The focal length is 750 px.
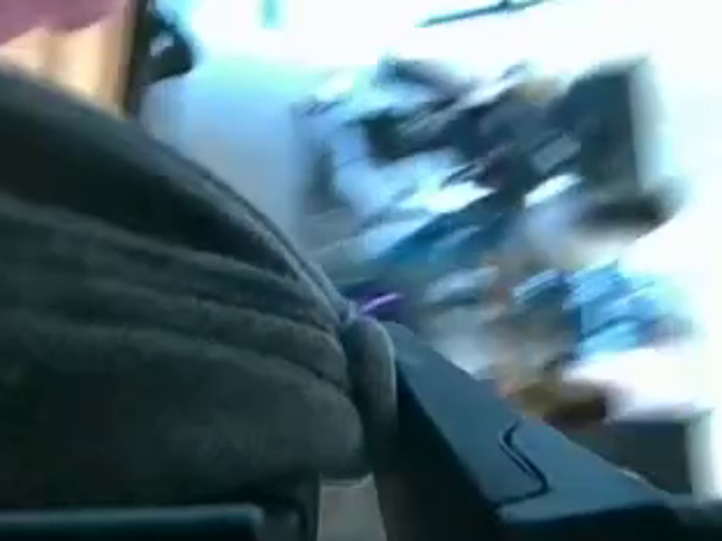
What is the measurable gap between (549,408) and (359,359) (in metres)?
3.470

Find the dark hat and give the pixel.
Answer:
(223, 361)

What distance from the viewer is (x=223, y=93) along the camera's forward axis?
8.952 feet

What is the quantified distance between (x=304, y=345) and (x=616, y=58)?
13.357 feet

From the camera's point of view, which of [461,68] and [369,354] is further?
[461,68]

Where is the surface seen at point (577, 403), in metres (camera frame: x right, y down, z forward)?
(0.935, 0.577, 3.447)

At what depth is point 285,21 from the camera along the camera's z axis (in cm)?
342.9

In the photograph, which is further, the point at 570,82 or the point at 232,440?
the point at 570,82

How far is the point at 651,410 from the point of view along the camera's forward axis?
354.3 centimetres

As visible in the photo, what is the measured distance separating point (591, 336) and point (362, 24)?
1949 millimetres

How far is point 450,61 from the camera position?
3896 millimetres

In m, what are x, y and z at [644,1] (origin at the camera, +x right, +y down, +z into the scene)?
(1.396, -1.342, 3.805)

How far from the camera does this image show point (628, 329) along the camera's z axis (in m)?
3.606

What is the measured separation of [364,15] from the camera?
3948 millimetres

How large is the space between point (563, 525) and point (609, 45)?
4117 millimetres

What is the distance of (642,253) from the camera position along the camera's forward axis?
12.121 feet

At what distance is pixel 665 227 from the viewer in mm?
3710

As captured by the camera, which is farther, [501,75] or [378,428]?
[501,75]
